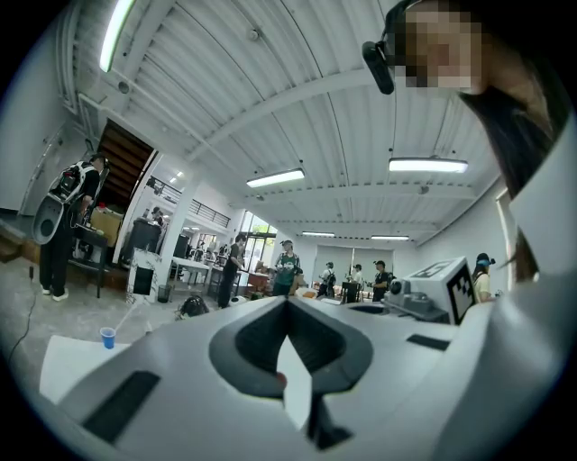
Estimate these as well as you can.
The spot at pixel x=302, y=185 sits 283 centimeters from the camera.
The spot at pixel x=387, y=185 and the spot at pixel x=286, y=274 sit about 257 centimeters from each other.
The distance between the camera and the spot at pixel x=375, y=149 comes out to 158 centimeters.
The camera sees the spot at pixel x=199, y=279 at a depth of 279 centimeters.
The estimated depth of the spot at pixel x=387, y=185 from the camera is 212 centimeters.
